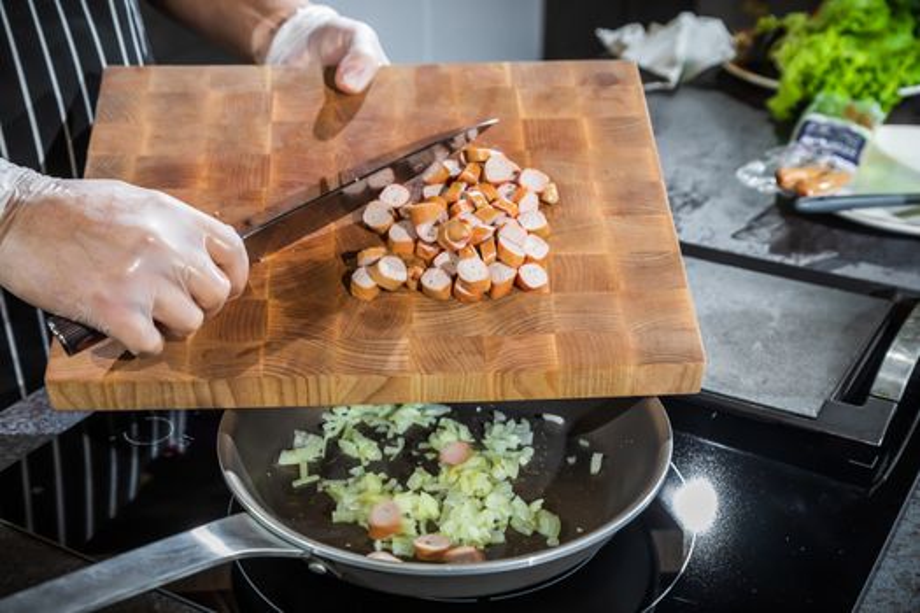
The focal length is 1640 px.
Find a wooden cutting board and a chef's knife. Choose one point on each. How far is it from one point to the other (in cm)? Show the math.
Wooden cutting board: at (398, 335), depth ~ 102.2 cm
Chef's knife: at (314, 211), depth ~ 107.2 cm
Offset across the image ~ 9.8 cm
Depth offset = 107.2 - 102.2 = 5.0 cm
Straight-line distance = sqrt(offset across the image**2 + depth offset**2) = sqrt(9.8**2 + 5.0**2) = 11.0 cm
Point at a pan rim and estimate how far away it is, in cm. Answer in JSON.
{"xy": [460, 570], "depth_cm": 91.0}
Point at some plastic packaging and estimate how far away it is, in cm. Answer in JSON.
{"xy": [817, 149], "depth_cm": 145.9}
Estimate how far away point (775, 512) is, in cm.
104.8
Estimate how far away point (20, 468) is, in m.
1.066
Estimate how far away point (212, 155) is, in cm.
113.9
